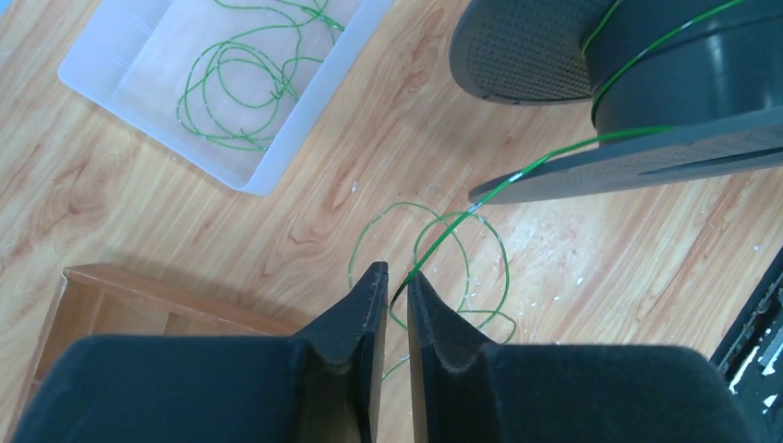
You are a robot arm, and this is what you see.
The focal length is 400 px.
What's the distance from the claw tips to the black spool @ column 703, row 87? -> ~12.1 centimeters
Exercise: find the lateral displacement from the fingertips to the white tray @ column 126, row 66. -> 24.7 centimeters to the left
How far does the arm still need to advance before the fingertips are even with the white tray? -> ~24.7 centimeters
